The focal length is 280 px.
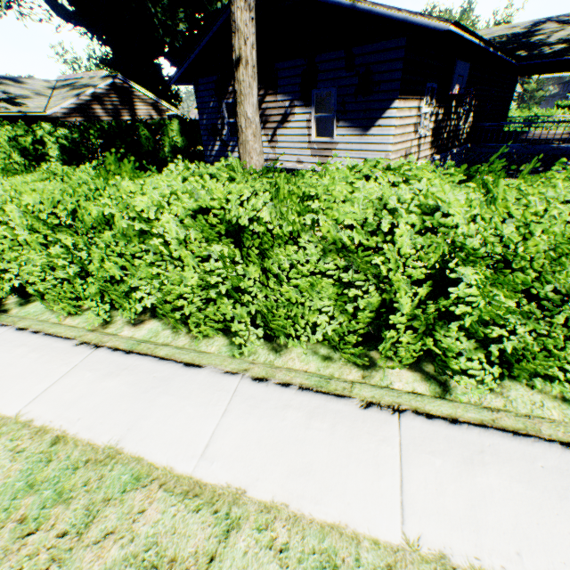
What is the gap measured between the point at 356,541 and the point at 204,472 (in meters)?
1.34

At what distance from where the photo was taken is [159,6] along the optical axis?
20.1 metres

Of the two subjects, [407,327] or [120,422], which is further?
[407,327]

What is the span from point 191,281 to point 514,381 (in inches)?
159

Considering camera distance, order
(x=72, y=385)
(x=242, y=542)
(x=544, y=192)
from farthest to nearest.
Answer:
(x=72, y=385) → (x=544, y=192) → (x=242, y=542)

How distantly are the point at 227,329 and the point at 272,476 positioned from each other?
7.51 feet

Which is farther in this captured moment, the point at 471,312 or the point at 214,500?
the point at 471,312

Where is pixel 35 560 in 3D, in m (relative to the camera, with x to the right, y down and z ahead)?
(-1.81, 2.00, 2.06)

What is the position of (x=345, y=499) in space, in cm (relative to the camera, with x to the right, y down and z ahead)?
(49, 174, 231)

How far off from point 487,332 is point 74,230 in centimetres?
530

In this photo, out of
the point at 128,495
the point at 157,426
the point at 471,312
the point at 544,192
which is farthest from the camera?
the point at 157,426

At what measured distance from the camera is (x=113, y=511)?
2305 millimetres

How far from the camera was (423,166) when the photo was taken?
10.0 feet

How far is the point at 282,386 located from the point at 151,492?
5.02 ft

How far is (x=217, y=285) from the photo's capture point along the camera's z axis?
3594mm

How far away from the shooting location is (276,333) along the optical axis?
361cm

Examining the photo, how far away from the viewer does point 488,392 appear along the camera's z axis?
3.24m

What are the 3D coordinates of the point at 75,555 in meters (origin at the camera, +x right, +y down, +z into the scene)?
(-1.53, 1.97, 2.08)

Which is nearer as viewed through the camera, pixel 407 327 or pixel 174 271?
pixel 174 271

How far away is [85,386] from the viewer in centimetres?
343

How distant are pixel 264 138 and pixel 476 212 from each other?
37.6 feet

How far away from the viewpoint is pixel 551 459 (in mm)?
2508

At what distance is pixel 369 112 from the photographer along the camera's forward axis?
891cm
